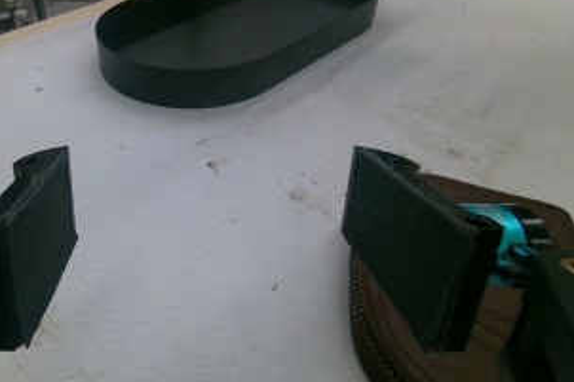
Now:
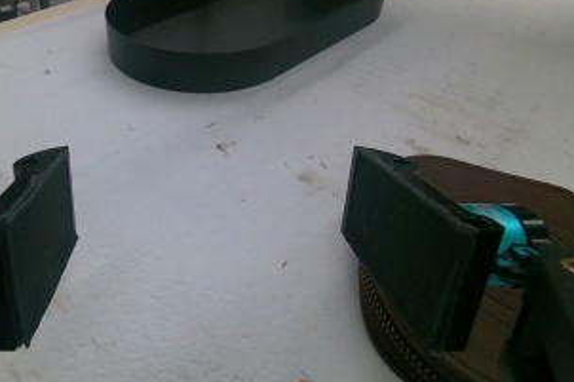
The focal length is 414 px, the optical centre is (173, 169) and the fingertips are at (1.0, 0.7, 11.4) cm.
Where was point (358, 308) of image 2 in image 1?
[348, 333]
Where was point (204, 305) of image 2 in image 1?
[193, 332]
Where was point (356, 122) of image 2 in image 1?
[348, 136]
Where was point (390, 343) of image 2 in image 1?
[378, 369]
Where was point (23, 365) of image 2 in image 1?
out of view
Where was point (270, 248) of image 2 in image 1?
[261, 270]
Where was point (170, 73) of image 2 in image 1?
[161, 88]
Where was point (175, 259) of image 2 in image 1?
[165, 284]
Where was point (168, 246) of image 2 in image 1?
[157, 270]
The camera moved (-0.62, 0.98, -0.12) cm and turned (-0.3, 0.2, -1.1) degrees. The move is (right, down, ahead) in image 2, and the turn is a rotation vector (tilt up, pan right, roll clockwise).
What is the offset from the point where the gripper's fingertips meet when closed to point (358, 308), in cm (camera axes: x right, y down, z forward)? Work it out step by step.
In image 1: (348, 333)
Lens distortion: small
Corrected for the turn = (348, 333) rotated by (0.3, -0.2, 1.1) degrees = (343, 334)
Parallax in y = 334 - 308 = 26 px
Pixels from centre = 334 - 169 = 165 px
Depth = (focal length · move down - pixels from centre · move ahead) / parallax = (414 · 0.98 - 165 · (-0.12)) / 26 = (405.72 - (-19.8)) / 26 = 425.52 / 26 = 16.4 cm
Right of the camera = (x - centre x) · depth / focal length = (358 - 173) · 16.4 / 414 = 7.3 cm
Down from the camera = (y - centre y) · depth / focal length = (308 - 169) · 16.4 / 414 = 5.5 cm
Offset = (right, down, depth) - fingertips = (7.3, 5.5, 16.4) - (1.0, 0.7, 11.4) = (6.3, 4.8, 5.0) cm
Between the fingers? no
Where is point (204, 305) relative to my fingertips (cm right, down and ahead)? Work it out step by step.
In image 1: (193, 332)
Lens distortion: small
Corrected for the turn = (193, 332) rotated by (0.3, -0.2, 1.1) degrees = (188, 330)
Parallax in y = 330 - 305 = 25 px
Pixels from centre = 330 - 169 = 161 px
Depth = (focal length · move down - pixels from centre · move ahead) / parallax = (414 · 0.98 - 161 · (-0.12)) / 25 = (405.72 - (-19.32)) / 25 = 425.04 / 25 = 17.0 cm
Right of the camera = (x - centre x) · depth / focal length = (204 - 173) · 17.0 / 414 = 1.3 cm
Down from the camera = (y - centre y) · depth / focal length = (305 - 169) · 17.0 / 414 = 5.6 cm
Offset = (right, down, depth) - fingertips = (1.3, 5.6, 17.0) - (1.0, 0.7, 11.4) = (0.3, 4.9, 5.6) cm
Between the fingers? no
